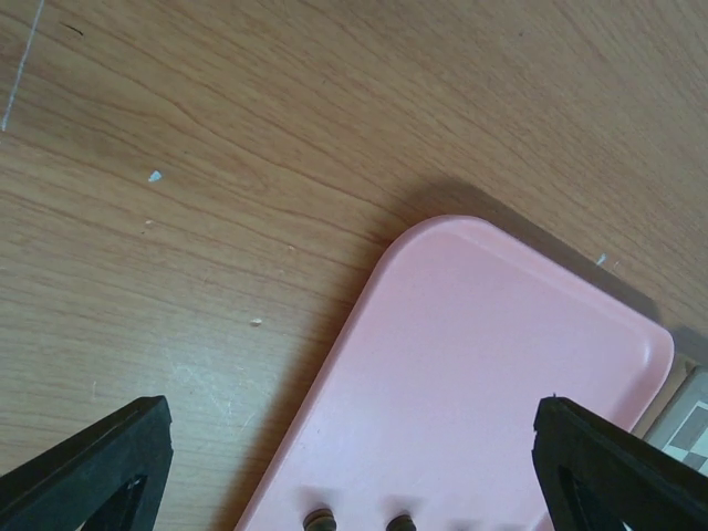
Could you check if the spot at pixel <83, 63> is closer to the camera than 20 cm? Yes
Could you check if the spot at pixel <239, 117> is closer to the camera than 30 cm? Yes
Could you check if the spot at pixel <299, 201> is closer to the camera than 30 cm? Yes
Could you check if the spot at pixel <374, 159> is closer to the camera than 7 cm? No
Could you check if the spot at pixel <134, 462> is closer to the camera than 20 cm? Yes
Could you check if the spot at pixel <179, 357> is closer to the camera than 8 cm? No
